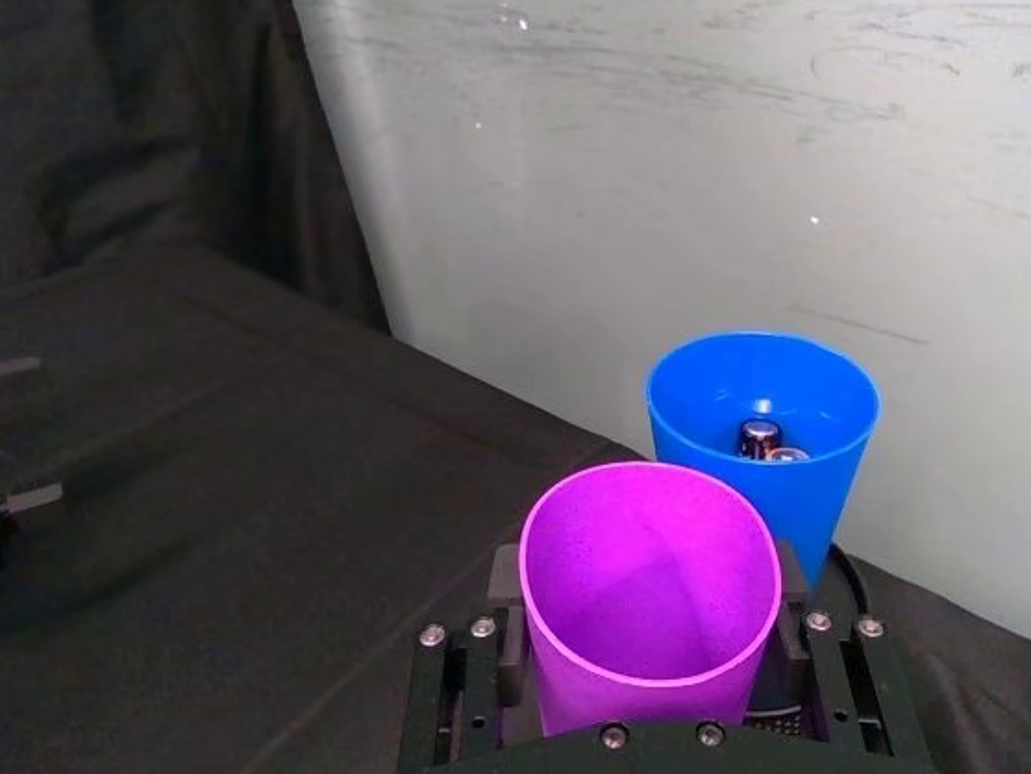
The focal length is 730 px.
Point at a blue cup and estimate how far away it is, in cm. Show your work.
Pixel: (726, 380)
Opposite edges: (680, 347), (850, 488)
Span in the image = √((850 − 680)² + (488 − 347)²) = 221 px
True span ≈ 6.4 cm
Depth = focal length × true span ÷ span in the image = 730 × 6.4 ÷ 221 = 21.1 cm
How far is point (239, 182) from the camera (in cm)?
82.7
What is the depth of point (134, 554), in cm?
39.4
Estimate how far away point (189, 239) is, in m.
0.79
